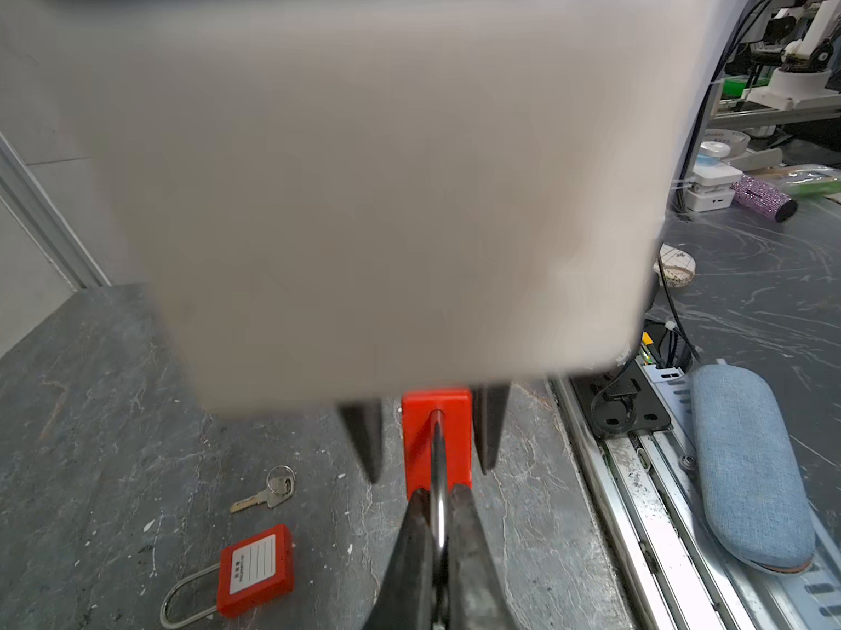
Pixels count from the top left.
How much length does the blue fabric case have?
15.9 centimetres or so.
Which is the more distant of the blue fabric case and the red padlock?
The blue fabric case is the farther one.
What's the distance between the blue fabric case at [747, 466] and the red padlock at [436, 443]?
Best guess: 29.2 centimetres.
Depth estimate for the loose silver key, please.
Looks like 32.2 centimetres.
